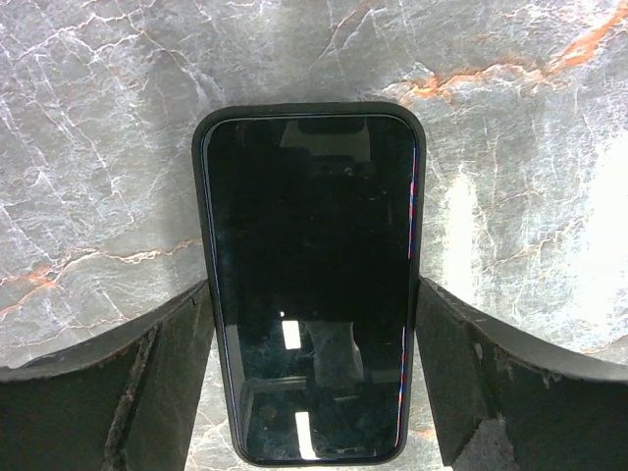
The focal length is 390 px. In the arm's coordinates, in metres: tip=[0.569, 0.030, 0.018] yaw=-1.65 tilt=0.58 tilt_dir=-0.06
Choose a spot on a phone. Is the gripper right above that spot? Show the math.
Phone: pixel (309, 226)
Where the gripper would land: (315, 284)
Gap right in the image ≈ -0.001 m
Gap up in the image ≈ 0.026 m
Image right, in the arm's axes = (cos(yaw), sin(yaw)) = (cos(-1.65), sin(-1.65)) = (-0.079, -0.997)
Image up, in the arm's axes = (-sin(yaw), cos(yaw)) = (0.997, -0.079)
Move = gap right × image right + gap up × image up = -0.001 × (-0.079, -0.997) + 0.026 × (0.997, -0.079) = (0.026, -0.001) m
Target = tip + move = (0.569, 0.030) + (0.026, -0.001) = (0.595, 0.029) m
Distance to move = √(0.026² + (-0.001)²) = 0.026 m
Lined up (within 0.02 m)? 0.026 ≥ 0.02, so no
